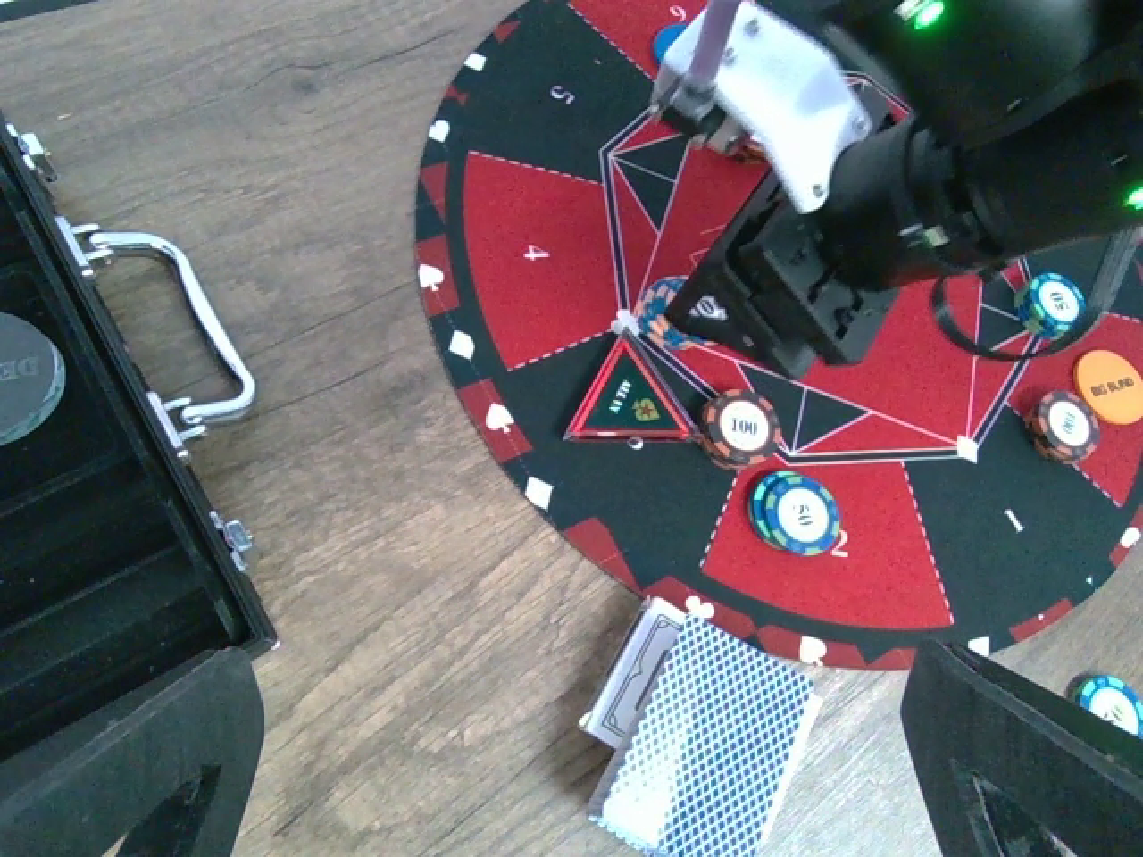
1. From where the camera stands, is the orange BIG BLIND button or the chip at x=740, y=427 closer? Reply in plain English.
Depth-wise, of the orange BIG BLIND button and the chip at x=740, y=427, the nearer is the chip.
2. Teleop here, how wide is the chip at x=740, y=427 so I can set the jaws in m? Reply in plain English.
The width of the chip at x=740, y=427 is 0.042 metres.
